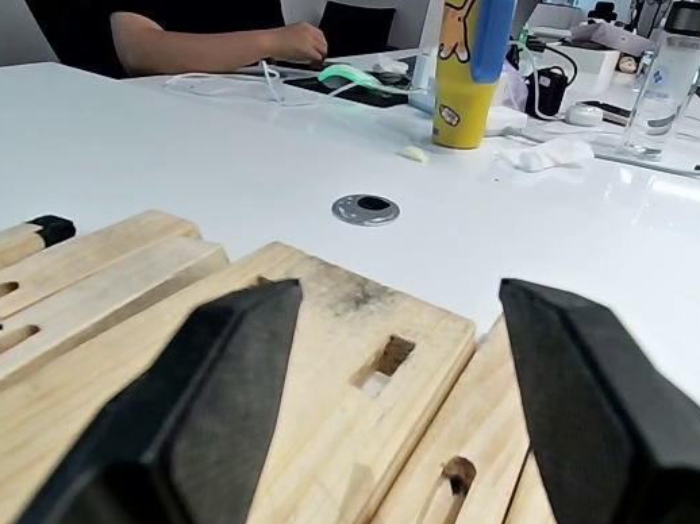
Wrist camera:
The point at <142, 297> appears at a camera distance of 21.3 centimeters.
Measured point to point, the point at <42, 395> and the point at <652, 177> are 58.8 centimeters apart.
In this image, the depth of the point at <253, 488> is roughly 7.6 centimeters.
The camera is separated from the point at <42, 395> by 15.8 centimeters.
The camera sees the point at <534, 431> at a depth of 7.9 centimeters.
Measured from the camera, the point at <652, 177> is 47.0 centimeters away.
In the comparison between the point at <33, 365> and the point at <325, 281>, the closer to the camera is the point at <33, 365>.
